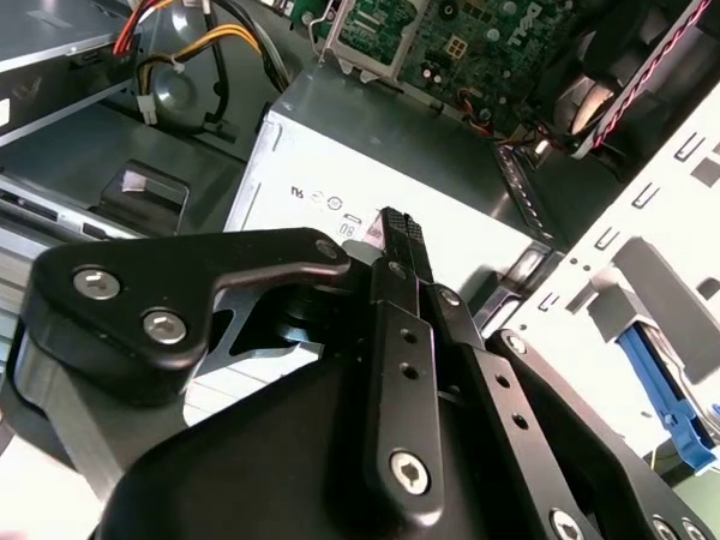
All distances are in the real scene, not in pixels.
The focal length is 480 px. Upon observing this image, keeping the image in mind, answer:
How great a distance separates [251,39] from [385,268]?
227 mm

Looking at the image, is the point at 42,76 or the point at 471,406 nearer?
the point at 471,406

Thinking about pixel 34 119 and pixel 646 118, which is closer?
pixel 646 118

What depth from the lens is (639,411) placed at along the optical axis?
49.6cm

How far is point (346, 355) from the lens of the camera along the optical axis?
9.3 cm

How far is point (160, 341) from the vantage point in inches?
2.72

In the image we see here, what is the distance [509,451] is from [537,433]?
1.1 cm

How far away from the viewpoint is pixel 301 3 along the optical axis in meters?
0.29

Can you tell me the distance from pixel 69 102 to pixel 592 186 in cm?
27.8

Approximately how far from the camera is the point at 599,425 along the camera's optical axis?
0.10 m

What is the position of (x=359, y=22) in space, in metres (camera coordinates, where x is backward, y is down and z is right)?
(-0.285, -0.150, 0.000)

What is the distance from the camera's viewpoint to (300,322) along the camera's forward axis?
0.376ft

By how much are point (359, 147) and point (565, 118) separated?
0.11 m

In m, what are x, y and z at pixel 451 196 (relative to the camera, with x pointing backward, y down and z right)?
(-0.208, -0.032, 0.040)

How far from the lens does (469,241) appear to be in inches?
8.52

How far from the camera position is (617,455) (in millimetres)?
88

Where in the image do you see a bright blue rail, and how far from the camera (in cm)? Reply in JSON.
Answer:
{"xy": [669, 397], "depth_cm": 32.3}

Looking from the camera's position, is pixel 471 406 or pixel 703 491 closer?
pixel 471 406
